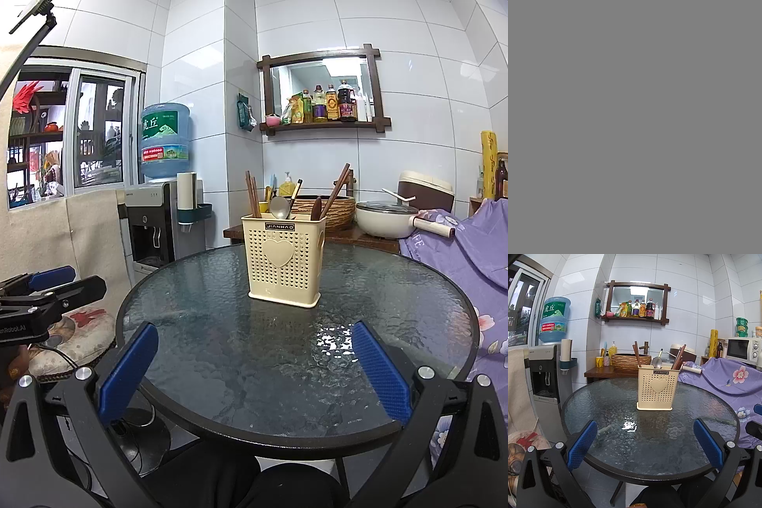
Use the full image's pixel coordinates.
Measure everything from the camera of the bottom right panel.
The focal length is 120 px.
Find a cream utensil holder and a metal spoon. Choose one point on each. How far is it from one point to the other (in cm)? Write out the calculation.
Cream utensil holder: pixel (657, 387), depth ≈ 41.1 cm
Metal spoon: pixel (657, 363), depth ≈ 41.2 cm
Offset across the image ≈ 8.6 cm
Depth offset = 41.2 − 41.1 = 0.1 cm
Total distance = √(offset across the image² + depth offset²) = √(8.6² + 0.1²) = 8.6 cm
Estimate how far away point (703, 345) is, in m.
1.411
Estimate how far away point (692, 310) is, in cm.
125.0
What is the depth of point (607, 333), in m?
1.276
